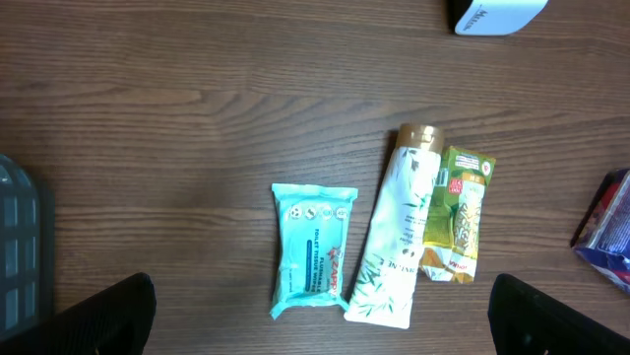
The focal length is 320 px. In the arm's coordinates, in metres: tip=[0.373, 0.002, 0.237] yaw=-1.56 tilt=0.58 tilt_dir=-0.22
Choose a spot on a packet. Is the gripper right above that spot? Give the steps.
Packet: pixel (313, 207)
Where the gripper would land: (280, 236)
Offset right in the picture: about 0.032 m
Offset up in the picture: about 0.028 m
Picture right, in the arm's axes = (cos(yaw), sin(yaw)) = (cos(-1.56), sin(-1.56)) = (0.011, -1.000)
Picture up, in the arm's axes = (-sin(yaw), cos(yaw)) = (1.000, 0.011)
Move = offset right * picture right + offset up * picture up = 0.032 * (0.011, -1.000) + 0.028 * (1.000, 0.011) = (0.028, -0.032) m
New position = tip + move = (0.373, 0.002) + (0.028, -0.032) = (0.401, -0.030) m
Length of the move = sqrt(0.028^2 + (-0.032)^2) = 0.043 m
Lined up (within 0.02 m)? 0.043 >= 0.02, so no
